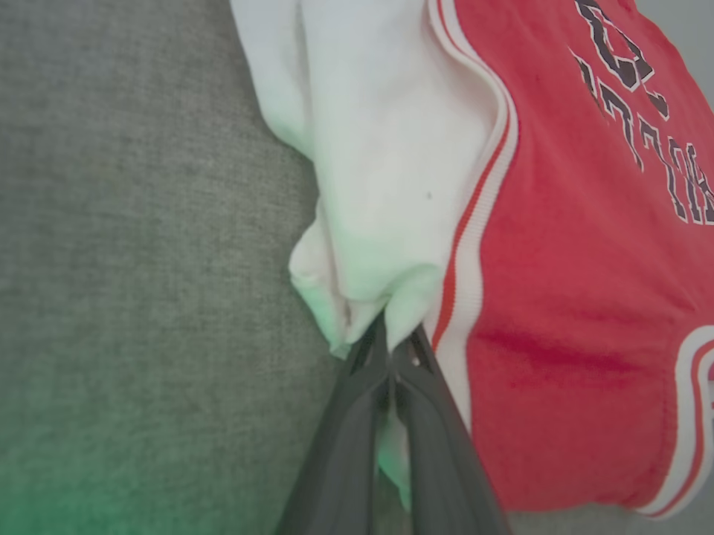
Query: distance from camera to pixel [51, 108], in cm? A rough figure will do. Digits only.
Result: 7
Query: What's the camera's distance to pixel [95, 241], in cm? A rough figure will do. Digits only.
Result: 7
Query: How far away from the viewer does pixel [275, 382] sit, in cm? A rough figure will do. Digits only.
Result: 8
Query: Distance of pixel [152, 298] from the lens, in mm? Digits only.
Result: 72
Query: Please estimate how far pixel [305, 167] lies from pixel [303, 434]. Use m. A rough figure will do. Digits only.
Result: 0.06
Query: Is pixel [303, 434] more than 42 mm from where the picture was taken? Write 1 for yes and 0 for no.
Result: 1
